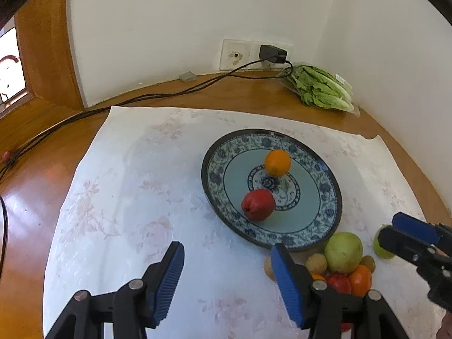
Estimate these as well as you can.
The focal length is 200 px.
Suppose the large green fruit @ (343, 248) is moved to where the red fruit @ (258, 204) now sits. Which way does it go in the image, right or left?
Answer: Left
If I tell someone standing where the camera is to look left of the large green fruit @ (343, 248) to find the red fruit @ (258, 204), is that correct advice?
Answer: Yes
